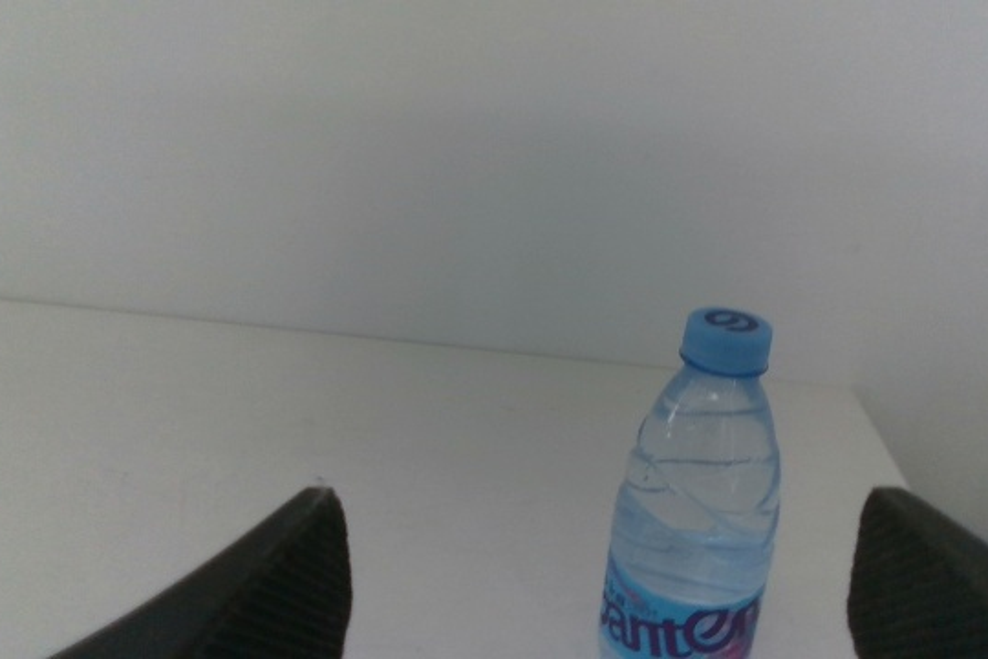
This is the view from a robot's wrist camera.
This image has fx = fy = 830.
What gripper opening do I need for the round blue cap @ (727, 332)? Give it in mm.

It measures about 30 millimeters.

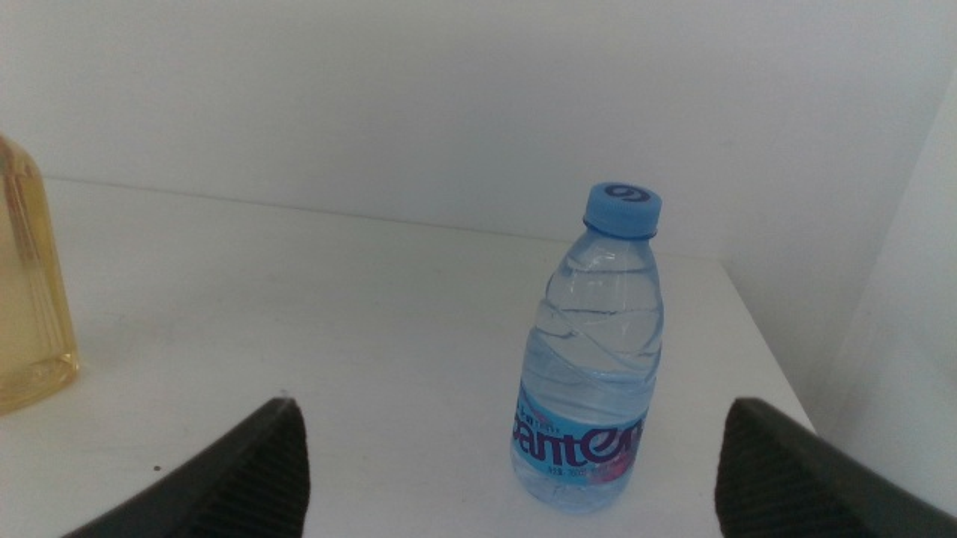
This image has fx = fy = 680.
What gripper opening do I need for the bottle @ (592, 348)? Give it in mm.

It measures about 61 millimeters.

